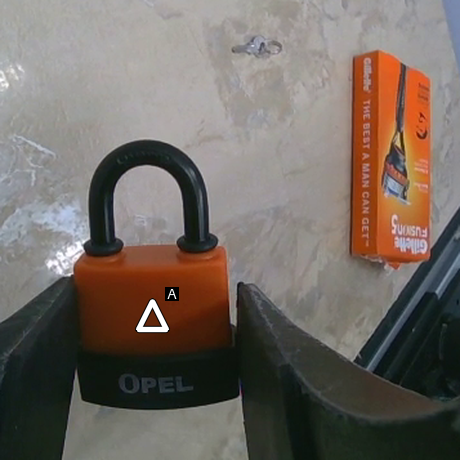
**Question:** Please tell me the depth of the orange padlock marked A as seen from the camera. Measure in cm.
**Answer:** 13.2 cm.

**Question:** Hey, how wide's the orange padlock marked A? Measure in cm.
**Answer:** Close to 4.0 cm.

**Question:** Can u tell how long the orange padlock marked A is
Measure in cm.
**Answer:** Looks like 7.2 cm.

